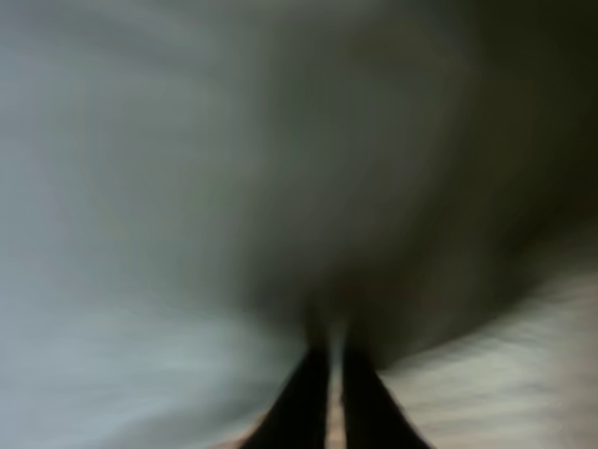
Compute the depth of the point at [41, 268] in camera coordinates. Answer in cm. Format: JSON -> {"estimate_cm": 9.7}
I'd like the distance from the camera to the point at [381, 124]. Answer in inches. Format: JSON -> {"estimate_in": 2.6}
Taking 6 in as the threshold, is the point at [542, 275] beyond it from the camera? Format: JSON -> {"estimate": false}
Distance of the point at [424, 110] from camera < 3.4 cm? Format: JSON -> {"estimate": false}
